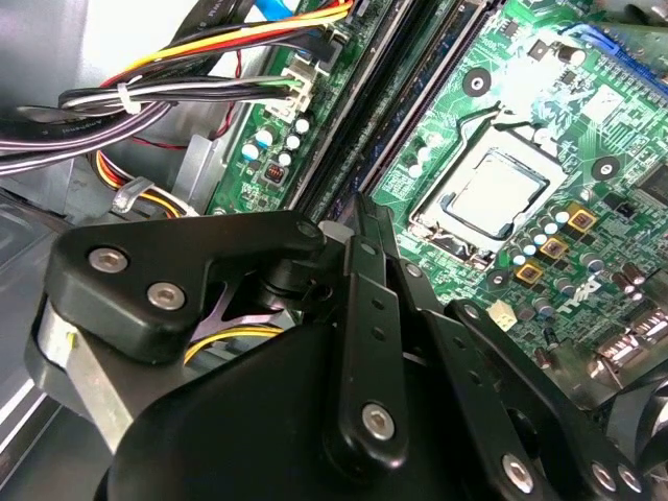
**Judging by depth only, is point x=263, y=70 nearer to the viewer than point x=41, y=111?
1) No 2) Yes**
1

**What's the straight distance from point x=263, y=70 over to point x=227, y=156?
1) 0.028 metres 2) 0.086 metres 3) 0.016 metres 4) 0.050 metres**
4

**What's the camera's distance to point x=624, y=190?
1) 0.421 metres 2) 0.287 metres 3) 0.134 metres 4) 0.196 metres**
4

**depth from camera for point x=620, y=211
1) 0.926 metres 2) 0.196 metres 3) 2.017 metres 4) 0.426 metres**
2

**Find the distance between point x=620, y=211 and point x=41, y=111.
1) 0.441 metres 2) 0.242 metres**
2

**So how far is point x=624, y=190 from point x=524, y=235?
1) 0.049 metres 2) 0.026 metres 3) 0.014 metres**
1

